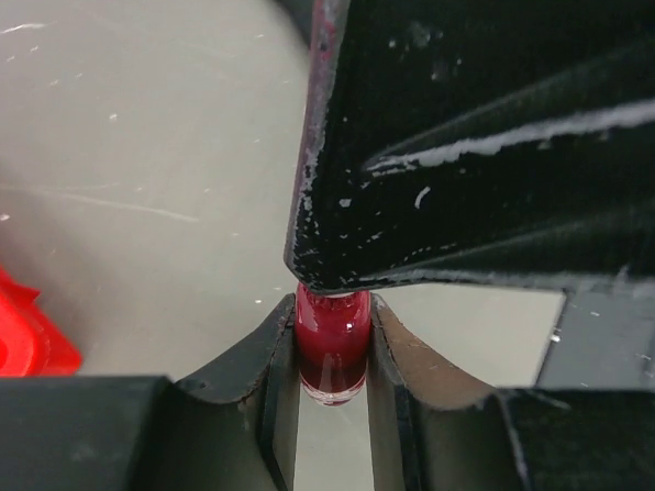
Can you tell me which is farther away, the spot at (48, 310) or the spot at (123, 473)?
The spot at (48, 310)

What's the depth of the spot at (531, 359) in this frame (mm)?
283mm

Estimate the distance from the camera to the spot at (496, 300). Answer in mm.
295mm

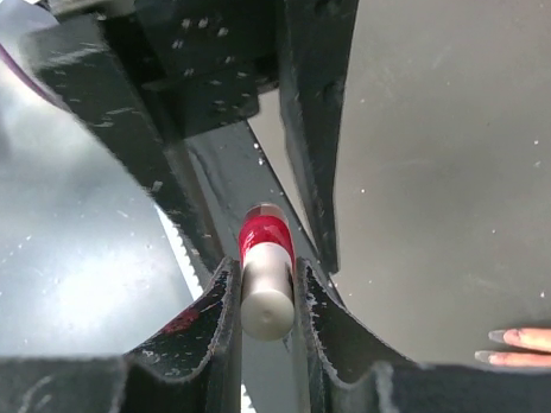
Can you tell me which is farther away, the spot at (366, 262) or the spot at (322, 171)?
The spot at (366, 262)

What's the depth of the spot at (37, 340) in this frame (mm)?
534mm

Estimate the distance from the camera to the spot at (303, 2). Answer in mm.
121mm

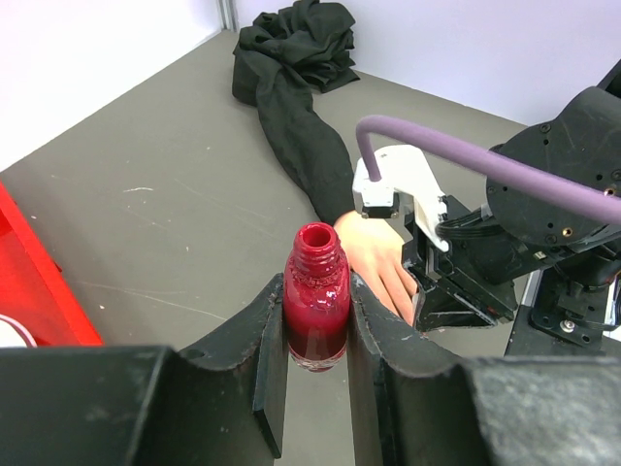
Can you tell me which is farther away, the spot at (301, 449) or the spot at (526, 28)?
The spot at (526, 28)

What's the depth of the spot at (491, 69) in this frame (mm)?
618mm

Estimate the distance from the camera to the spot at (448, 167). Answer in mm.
561mm

